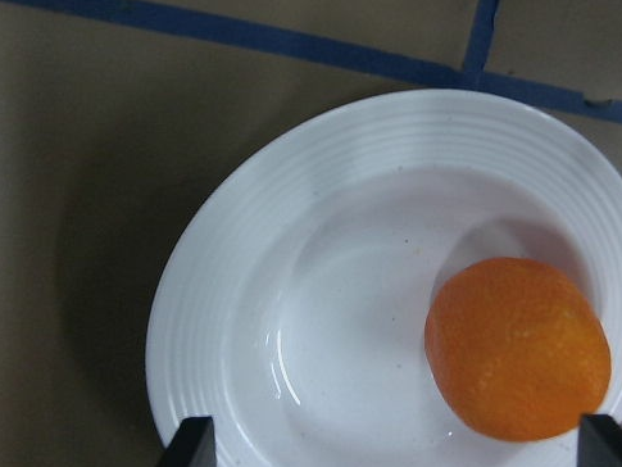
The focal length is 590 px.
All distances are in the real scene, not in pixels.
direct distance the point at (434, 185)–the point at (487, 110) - 35 millimeters
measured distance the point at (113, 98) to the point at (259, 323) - 104 millimeters
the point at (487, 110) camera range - 220 millimeters
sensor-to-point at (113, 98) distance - 225 millimeters
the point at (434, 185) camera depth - 234 millimeters
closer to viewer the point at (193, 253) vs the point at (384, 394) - the point at (193, 253)
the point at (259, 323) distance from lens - 244 millimeters
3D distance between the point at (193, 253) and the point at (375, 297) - 81 millimeters
